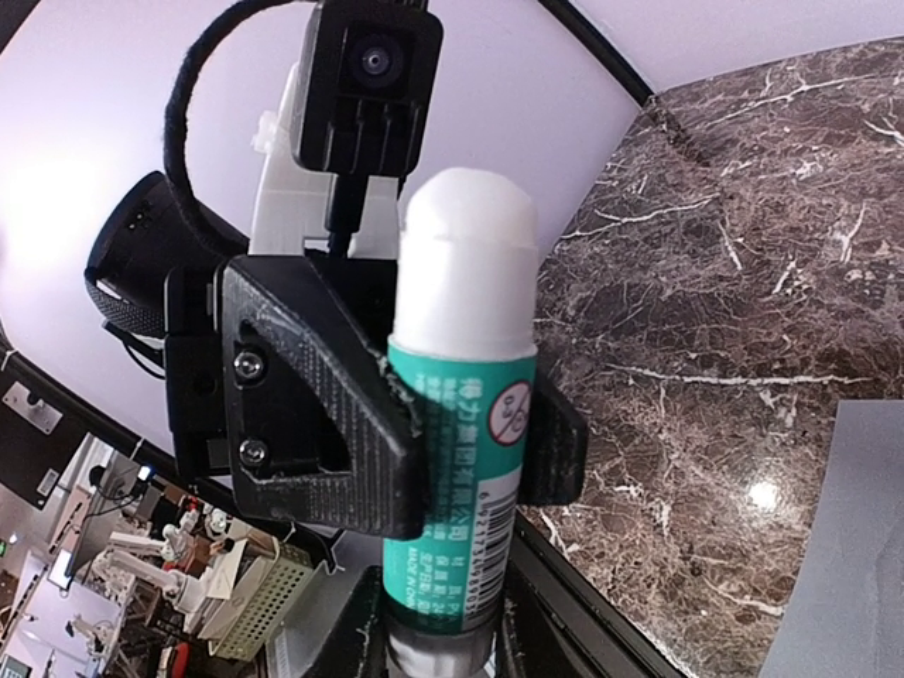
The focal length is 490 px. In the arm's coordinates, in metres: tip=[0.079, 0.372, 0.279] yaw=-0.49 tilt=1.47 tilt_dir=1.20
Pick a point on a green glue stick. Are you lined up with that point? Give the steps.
Green glue stick: pixel (462, 349)
Where the gripper would land if it went straight down: (440, 585)
Gap right in the picture ≈ 0.045 m
Gap up in the picture ≈ 0.005 m
Picture right, in the arm's axes = (cos(yaw), sin(yaw)) = (cos(-0.49), sin(-0.49)) = (0.882, -0.471)
Picture up, in the arm's axes = (-sin(yaw), cos(yaw)) = (0.471, 0.882)
Move = gap right * picture right + gap up * picture up = 0.045 * (0.882, -0.471) + 0.005 * (0.471, 0.882) = (0.042, -0.017) m
Target = tip + move = (0.079, 0.372) + (0.042, -0.017) = (0.121, 0.355) m
Distance to move = sqrt(0.042^2 + (-0.017)^2) = 0.045 m
Lined up (within 0.02 m)? 0.045 >= 0.02, so no
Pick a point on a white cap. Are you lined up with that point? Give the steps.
White cap: pixel (469, 257)
Where the gripper would land if it went straight down: (440, 585)
Gap right in the picture ≈ 0.053 m
Gap up in the picture ≈ 0.010 m
Picture right, in the arm's axes = (cos(yaw), sin(yaw)) = (cos(-0.49), sin(-0.49)) = (0.882, -0.471)
Picture up, in the arm's axes = (-sin(yaw), cos(yaw)) = (0.471, 0.882)
Move = gap right * picture right + gap up * picture up = 0.053 * (0.882, -0.471) + 0.010 * (0.471, 0.882) = (0.051, -0.016) m
Target = tip + move = (0.079, 0.372) + (0.051, -0.016) = (0.130, 0.356) m
Distance to move = sqrt(0.051^2 + (-0.016)^2) = 0.053 m
Lined up (within 0.02 m)? 0.053 >= 0.02, so no
